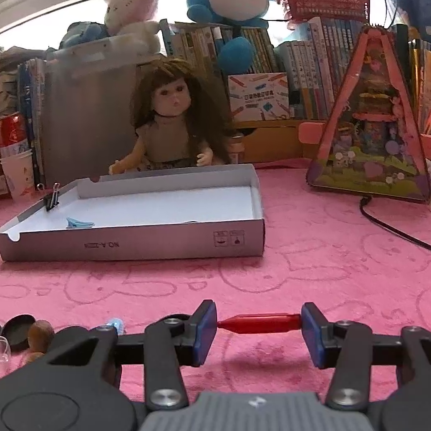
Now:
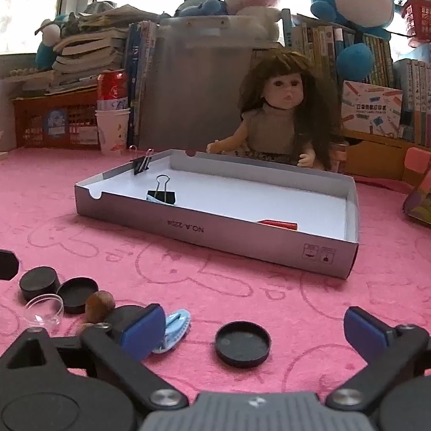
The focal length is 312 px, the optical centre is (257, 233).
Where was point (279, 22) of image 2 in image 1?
[159, 33]
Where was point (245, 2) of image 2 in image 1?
[123, 21]
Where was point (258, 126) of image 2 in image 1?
[153, 138]
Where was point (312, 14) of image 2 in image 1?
[189, 19]
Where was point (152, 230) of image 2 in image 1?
[72, 257]
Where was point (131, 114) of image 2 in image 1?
[33, 154]
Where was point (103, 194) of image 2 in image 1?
[22, 234]
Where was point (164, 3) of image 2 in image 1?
[48, 37]
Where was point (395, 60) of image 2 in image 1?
[276, 46]
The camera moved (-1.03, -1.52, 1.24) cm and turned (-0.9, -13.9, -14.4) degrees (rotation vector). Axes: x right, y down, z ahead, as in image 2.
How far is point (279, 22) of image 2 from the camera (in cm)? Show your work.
Match in image 1: (159, 33)
Lens distortion: too large to triangulate
Depth by eye ≈ 56.6 cm
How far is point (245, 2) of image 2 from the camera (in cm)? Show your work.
Match in image 1: (123, 21)
Lens distortion: too large to triangulate
Depth by eye ≈ 56.8 cm
